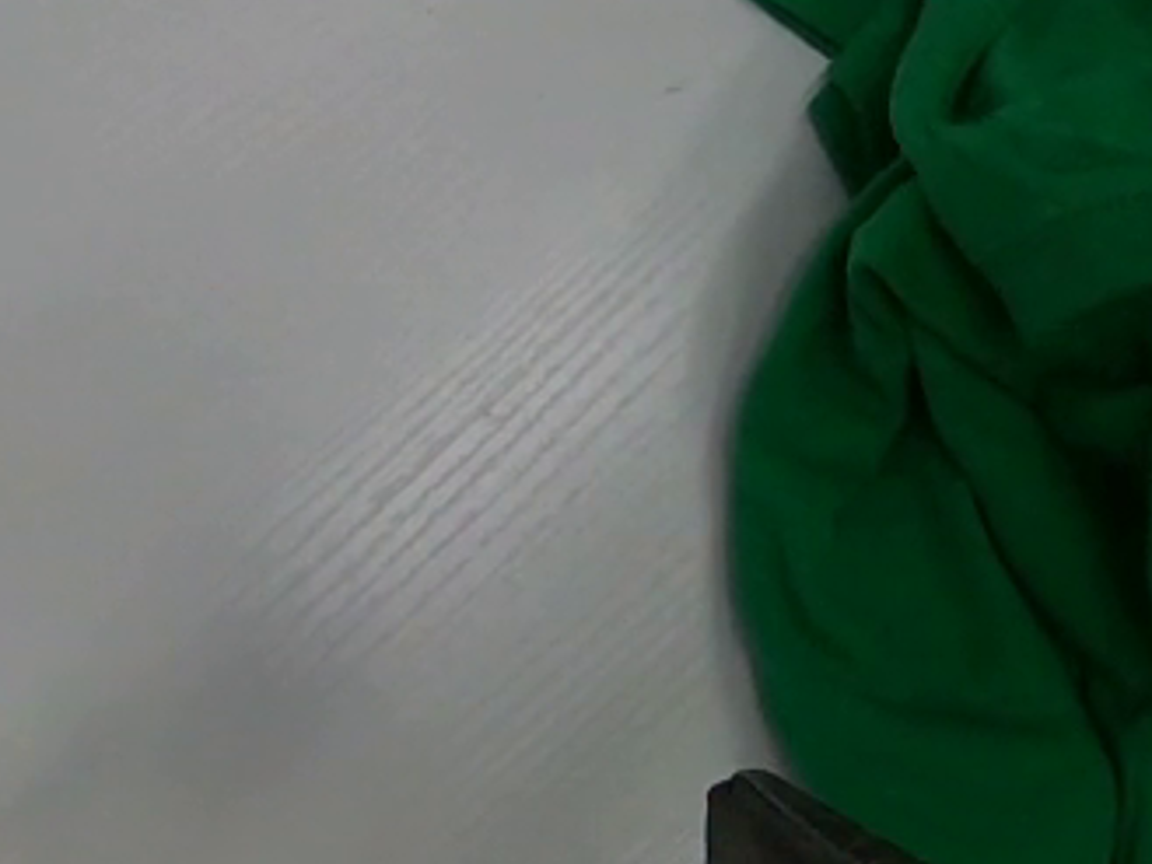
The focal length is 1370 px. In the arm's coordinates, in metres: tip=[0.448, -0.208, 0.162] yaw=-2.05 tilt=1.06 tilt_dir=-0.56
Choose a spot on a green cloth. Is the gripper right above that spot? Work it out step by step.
Green cloth: at (1115, 470)
Spot straight below the gripper: (255, 826)
Offset right in the picture: about 0.177 m
Offset up in the picture: about 0.073 m
Picture right, in the arm's axes = (cos(yaw), sin(yaw)) = (cos(-2.05), sin(-2.05)) = (-0.461, -0.887)
Picture up, in the arm's axes = (-sin(yaw), cos(yaw)) = (0.887, -0.461)
Move = offset right * picture right + offset up * picture up = 0.177 * (-0.461, -0.887) + 0.073 * (0.887, -0.461) = (-0.017, -0.191) m
New position = tip + move = (0.448, -0.208) + (-0.017, -0.191) = (0.431, -0.399) m
Length of the move = sqrt((-0.017)^2 + (-0.191)^2) = 0.192 m
Lined up (within 0.02 m)? 0.192 >= 0.02, so no
